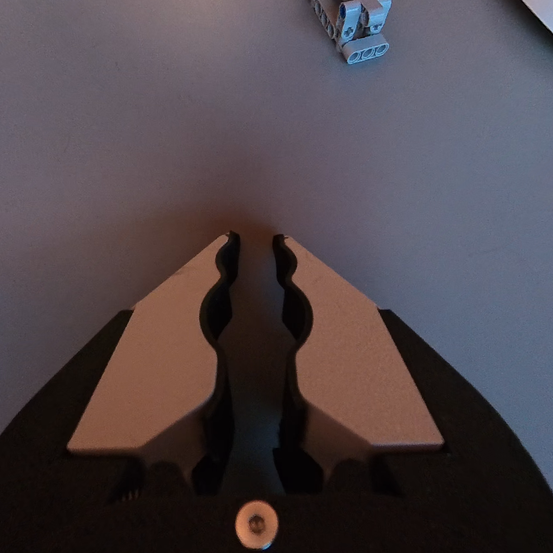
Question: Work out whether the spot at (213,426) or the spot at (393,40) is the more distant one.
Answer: the spot at (393,40)

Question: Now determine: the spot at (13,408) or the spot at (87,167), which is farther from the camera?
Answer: the spot at (87,167)

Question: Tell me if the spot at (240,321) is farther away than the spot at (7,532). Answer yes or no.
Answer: yes

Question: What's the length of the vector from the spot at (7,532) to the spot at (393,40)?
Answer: 0.239 metres

